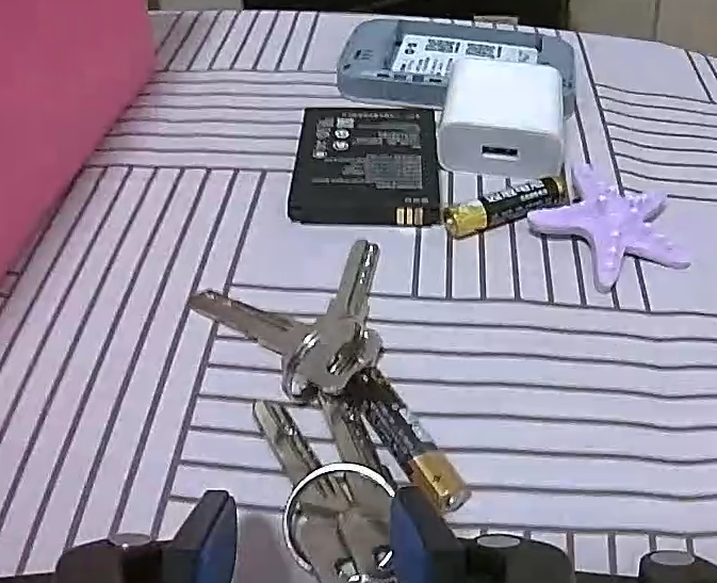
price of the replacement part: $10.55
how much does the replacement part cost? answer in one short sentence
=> the replacement part costs $10.55.
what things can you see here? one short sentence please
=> there are some keys on rings, two cylindrical batteries, a flat black battery, a white charger plug, a grey-blue device, a purple starfish and something pink on a striped cloth.
Camera-wise, the point at (184, 48) or the point at (79, 200), which is closer?
=> point at (79, 200)
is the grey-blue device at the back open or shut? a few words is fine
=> open, with its label showing
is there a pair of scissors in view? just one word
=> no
What's the z-distance of the striped bedcover at (641, 447) from the camera? Give it in cm. Leave out the unit.
=> 19.0
